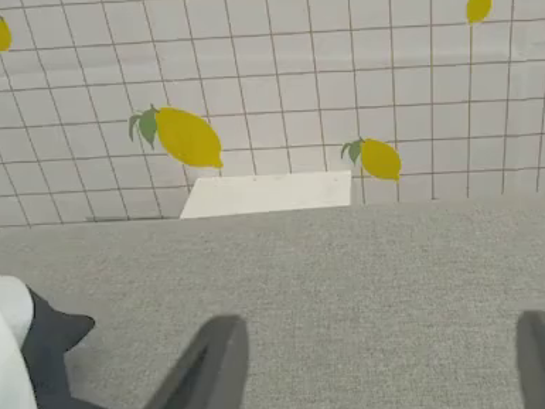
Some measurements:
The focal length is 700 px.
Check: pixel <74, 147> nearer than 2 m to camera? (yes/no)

Yes.

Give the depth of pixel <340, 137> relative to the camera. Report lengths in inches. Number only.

37.2

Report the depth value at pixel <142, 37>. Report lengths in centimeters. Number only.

90.7

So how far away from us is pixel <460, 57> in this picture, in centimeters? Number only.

87.0

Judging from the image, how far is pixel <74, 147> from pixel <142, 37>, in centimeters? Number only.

19.2

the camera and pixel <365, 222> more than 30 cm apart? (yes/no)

Yes.

